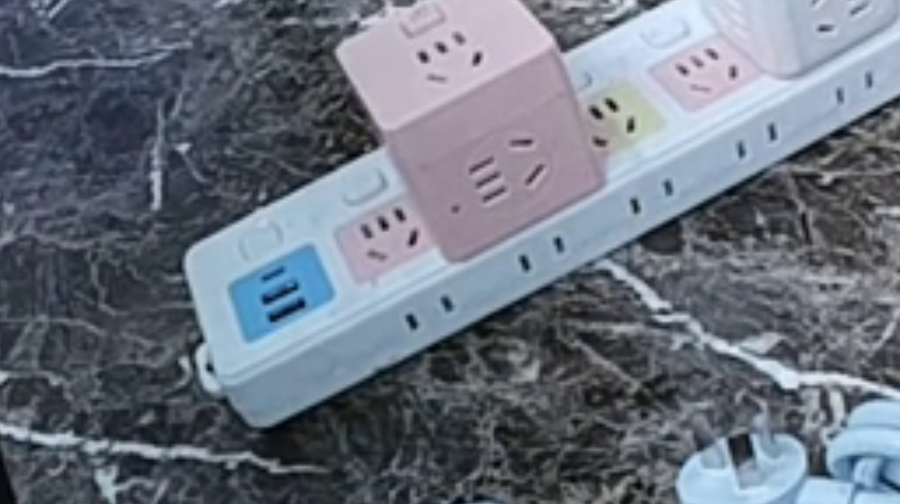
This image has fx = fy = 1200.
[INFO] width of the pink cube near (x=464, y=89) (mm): 60
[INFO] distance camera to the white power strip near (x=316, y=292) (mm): 402
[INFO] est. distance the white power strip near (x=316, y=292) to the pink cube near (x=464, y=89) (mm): 92
